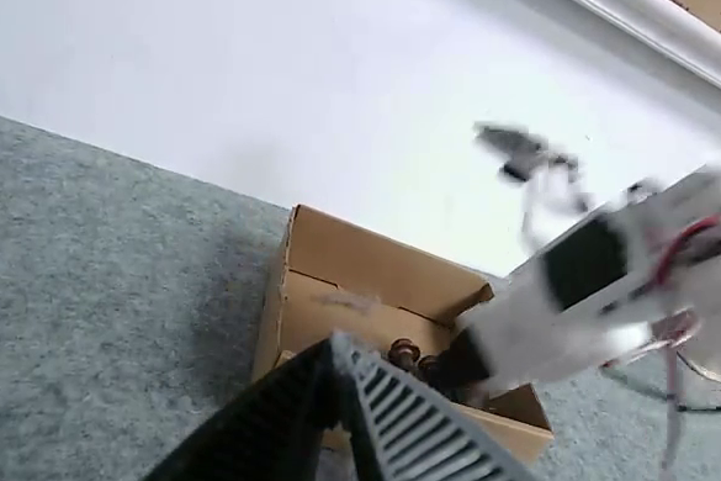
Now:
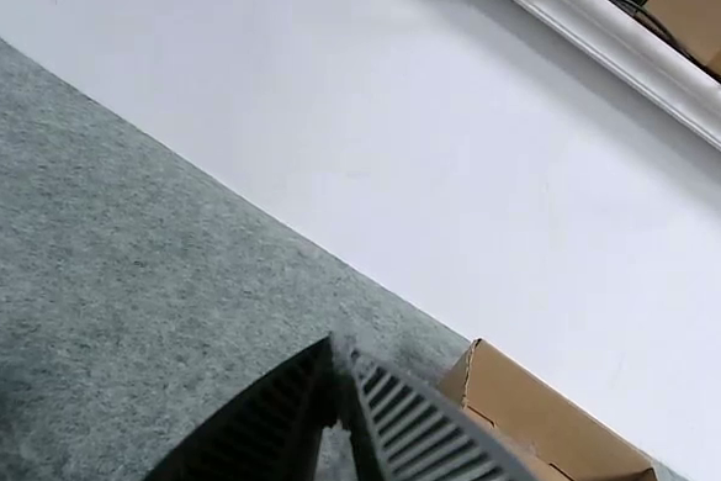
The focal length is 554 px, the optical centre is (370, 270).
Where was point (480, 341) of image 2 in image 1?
[299, 207]
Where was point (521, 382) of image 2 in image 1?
[351, 238]
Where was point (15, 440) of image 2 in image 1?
out of view
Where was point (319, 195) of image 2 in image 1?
[85, 91]
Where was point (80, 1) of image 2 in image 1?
out of view
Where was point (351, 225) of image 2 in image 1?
[135, 118]
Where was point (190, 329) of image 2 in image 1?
out of view
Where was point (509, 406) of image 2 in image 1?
[346, 264]
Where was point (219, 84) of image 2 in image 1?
out of view
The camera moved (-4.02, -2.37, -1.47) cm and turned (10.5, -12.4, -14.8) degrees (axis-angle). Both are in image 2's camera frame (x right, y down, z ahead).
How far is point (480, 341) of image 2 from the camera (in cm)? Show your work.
In image 1: (299, 207)
Lens distortion: small
Corrected for the turn = (299, 207) rotated by (-10.5, 12.4, 14.8) degrees = (424, 308)
Disparity in x = 424 - 480 = -56 px
Pixels from centre = 424 - 370 = 54 px
Depth = (focal length * move right - pixels from centre * move ahead) / disparity = (554 * (-4.02) - 54 * (-1.47)) / (-56) = (-2227.08 - (-79.38)) / (-56) = -2147.7 / (-56) = 38.4 cm
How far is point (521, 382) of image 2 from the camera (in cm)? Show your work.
In image 1: (351, 238)
Lens distortion: small
Corrected for the turn = (351, 238) rotated by (-10.5, 12.4, 14.8) degrees = (467, 351)
Disparity in x = 467 - 521 = -54 px
Pixels from centre = 467 - 370 = 97 px
Depth = (focal length * move right - pixels from centre * move ahead) / disparity = (554 * (-4.02) - 97 * (-1.47)) / (-54) = (-2227.08 - (-142.59)) / (-54) = -2084.49 / (-54) = 38.6 cm
